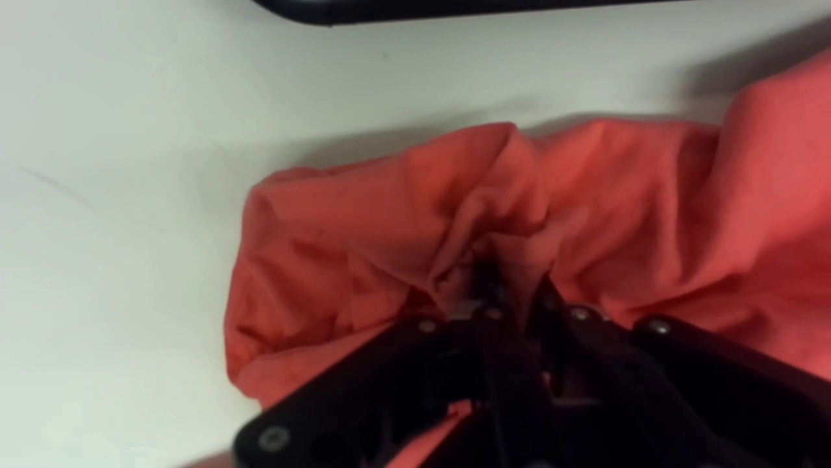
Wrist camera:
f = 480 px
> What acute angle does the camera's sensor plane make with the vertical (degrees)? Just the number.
79
